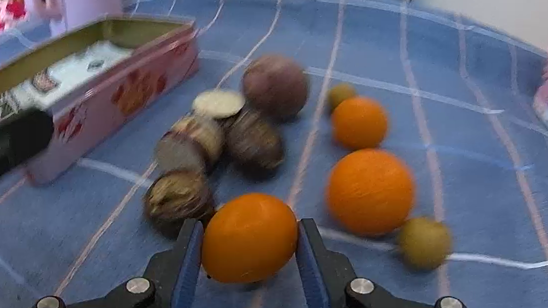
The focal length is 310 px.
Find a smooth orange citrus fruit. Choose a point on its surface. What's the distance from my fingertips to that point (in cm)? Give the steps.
Where the fingertips would meet: at (249, 232), depth ~ 12.9 cm
Smooth orange citrus fruit: at (252, 235), depth ~ 10.5 cm
Ahead = object depth - fingertip depth = 10.5 - 12.9 = -2.4 cm
Right of the fingertips ~ 0.1 cm
Down from the fingertips ~ -0.6 cm
Straight-line distance = sqrt(ahead**2 + right**2 + down**2) = sqrt((-2.4)**2 + 0.1**2 + (-0.6)**2) = 2.5 cm
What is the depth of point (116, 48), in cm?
33.9
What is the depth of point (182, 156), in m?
0.163
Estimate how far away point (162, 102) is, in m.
0.246
